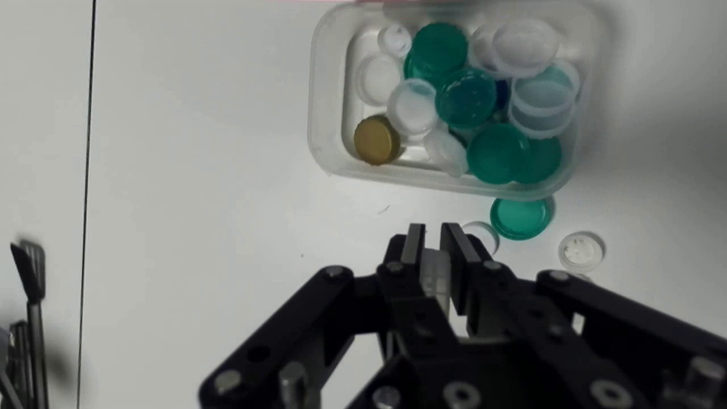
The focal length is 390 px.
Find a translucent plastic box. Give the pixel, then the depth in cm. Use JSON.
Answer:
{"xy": [327, 113], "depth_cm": 33.4}

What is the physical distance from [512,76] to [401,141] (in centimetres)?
9.1

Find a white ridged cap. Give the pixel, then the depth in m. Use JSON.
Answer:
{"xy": [437, 273], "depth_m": 0.148}

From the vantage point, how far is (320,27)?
11.13 inches

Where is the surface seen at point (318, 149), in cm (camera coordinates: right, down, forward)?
(-3.5, -4.8, 34.3)

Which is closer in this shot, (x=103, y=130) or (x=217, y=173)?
(x=217, y=173)

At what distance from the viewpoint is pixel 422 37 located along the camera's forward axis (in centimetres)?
27.7

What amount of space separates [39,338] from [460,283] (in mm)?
670

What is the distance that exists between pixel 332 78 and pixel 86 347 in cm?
50.5

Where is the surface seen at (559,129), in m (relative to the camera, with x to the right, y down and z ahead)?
(0.127, -0.047, 0.246)

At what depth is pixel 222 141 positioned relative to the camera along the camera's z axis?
0.381 metres

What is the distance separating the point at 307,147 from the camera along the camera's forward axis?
348 mm

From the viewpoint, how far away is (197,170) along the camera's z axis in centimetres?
39.9

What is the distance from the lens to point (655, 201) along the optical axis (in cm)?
26.0

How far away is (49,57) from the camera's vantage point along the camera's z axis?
0.449 metres

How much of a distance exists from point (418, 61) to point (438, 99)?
0.108ft

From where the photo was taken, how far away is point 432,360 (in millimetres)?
79

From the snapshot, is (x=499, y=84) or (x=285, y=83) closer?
(x=499, y=84)

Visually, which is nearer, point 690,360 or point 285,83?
point 690,360
